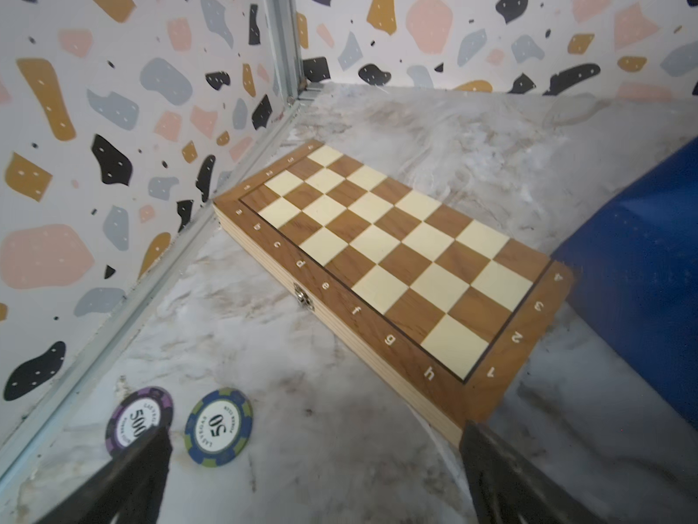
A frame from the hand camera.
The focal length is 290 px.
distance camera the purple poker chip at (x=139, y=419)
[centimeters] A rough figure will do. about 18 centimeters
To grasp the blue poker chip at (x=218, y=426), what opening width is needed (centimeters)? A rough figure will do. about 4 centimeters
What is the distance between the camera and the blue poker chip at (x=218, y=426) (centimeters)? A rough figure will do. about 17 centimeters
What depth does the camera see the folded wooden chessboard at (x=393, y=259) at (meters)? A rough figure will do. about 0.19 meters
